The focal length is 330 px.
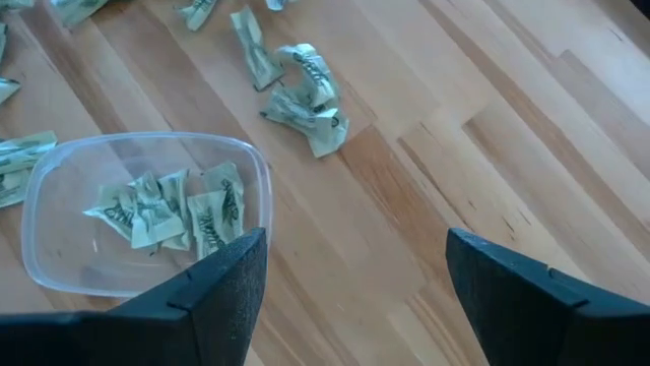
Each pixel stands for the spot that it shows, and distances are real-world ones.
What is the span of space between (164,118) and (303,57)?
11.8cm

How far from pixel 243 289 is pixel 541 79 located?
284mm

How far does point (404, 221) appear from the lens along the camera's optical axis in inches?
9.64

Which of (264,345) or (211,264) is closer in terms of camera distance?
(211,264)

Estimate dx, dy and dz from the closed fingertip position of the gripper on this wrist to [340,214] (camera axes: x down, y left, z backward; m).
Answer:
(0.004, 0.003, -0.136)

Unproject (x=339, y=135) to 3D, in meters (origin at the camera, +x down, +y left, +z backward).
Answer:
(-0.035, -0.007, -0.246)

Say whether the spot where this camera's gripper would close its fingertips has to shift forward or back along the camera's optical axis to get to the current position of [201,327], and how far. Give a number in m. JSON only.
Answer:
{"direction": "back", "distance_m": 0.046}

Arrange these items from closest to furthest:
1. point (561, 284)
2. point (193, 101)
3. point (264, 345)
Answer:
point (561, 284) → point (264, 345) → point (193, 101)

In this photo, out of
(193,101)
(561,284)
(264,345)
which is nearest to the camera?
(561,284)

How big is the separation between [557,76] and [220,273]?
299 millimetres

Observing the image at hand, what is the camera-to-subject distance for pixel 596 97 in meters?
0.260

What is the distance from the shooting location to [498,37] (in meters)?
0.268

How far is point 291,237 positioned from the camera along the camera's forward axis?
0.243m

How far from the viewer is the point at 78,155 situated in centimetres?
25.1

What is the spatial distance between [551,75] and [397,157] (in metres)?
0.143

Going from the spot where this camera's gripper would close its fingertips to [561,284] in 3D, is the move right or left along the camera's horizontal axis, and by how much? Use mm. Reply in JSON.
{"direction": "right", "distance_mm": 37}

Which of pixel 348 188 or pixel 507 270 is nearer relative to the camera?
pixel 507 270

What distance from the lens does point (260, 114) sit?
0.255 metres

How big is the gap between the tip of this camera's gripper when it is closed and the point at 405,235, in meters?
0.143

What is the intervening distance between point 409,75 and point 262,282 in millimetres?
216

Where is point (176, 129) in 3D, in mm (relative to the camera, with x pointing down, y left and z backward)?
(-41, 120, -254)

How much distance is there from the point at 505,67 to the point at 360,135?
0.131m

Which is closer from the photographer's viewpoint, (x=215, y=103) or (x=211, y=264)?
(x=211, y=264)

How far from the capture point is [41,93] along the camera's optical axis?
25.8 cm

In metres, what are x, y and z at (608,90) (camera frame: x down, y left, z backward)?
(-0.074, -0.222, -0.261)

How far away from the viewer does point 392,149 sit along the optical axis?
0.253m

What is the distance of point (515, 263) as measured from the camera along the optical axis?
0.078m
